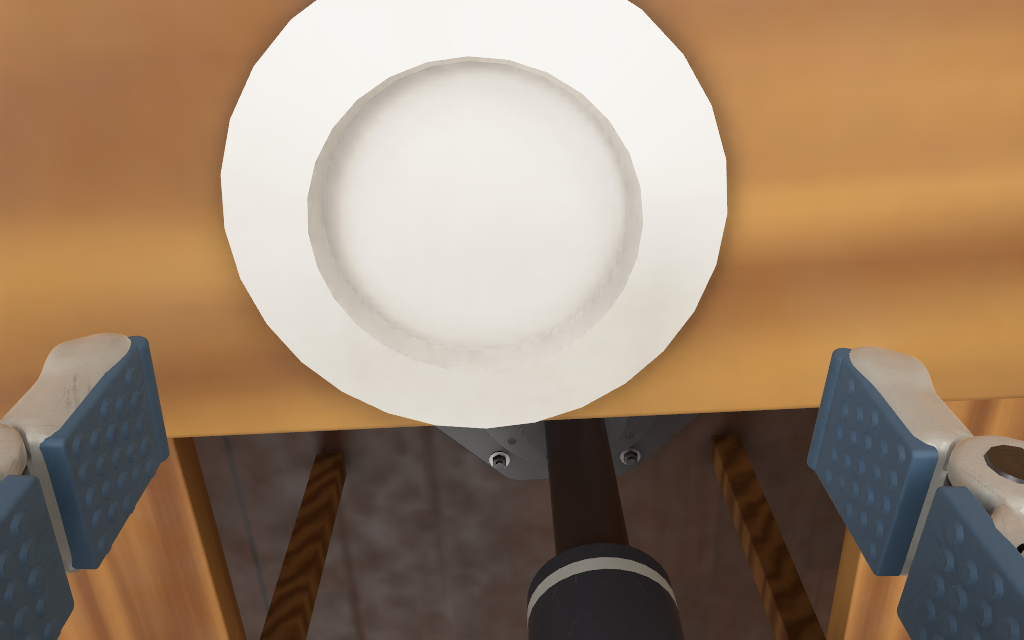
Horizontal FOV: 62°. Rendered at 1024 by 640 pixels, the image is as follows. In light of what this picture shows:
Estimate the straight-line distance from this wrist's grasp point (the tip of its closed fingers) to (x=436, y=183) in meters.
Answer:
0.056

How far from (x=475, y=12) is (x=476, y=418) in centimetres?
9.0

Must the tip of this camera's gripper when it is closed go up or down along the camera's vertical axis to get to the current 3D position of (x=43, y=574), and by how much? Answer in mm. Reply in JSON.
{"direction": "down", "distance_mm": 18}

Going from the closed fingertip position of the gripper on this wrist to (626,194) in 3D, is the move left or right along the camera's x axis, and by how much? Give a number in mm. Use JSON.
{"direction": "right", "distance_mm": 27}

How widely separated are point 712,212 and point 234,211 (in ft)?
0.321

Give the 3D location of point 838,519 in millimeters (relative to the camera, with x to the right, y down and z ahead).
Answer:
(456, 278, 1197)

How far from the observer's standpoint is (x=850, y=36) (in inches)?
6.51

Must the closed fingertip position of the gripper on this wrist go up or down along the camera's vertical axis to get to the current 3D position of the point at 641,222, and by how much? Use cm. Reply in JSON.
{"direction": "up", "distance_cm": 3.3}

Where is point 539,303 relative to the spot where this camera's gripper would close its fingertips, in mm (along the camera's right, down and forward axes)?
(9, -16, 49)

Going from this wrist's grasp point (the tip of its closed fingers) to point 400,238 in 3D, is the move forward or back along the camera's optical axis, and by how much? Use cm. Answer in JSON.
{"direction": "forward", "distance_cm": 4.2}

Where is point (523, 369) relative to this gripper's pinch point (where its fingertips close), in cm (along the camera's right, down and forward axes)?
(0.6, -0.2, 5.1)

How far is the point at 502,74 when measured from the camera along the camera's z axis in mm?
166

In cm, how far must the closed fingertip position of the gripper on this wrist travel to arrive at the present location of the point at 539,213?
5.3

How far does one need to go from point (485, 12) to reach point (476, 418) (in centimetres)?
9.0

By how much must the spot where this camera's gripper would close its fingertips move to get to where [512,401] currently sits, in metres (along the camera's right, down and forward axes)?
(0.003, 0.006, 0.057)

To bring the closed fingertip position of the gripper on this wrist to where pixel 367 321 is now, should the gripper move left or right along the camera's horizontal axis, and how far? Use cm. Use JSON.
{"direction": "left", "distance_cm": 2.8}

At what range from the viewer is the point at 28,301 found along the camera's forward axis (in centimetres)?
18.9

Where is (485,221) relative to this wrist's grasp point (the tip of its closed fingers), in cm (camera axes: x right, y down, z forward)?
(-0.3, -3.3, 4.0)

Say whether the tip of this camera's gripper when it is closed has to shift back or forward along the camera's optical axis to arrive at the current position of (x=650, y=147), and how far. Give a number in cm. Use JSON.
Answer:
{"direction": "forward", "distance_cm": 2.8}

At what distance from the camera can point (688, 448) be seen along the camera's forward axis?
1.135 meters
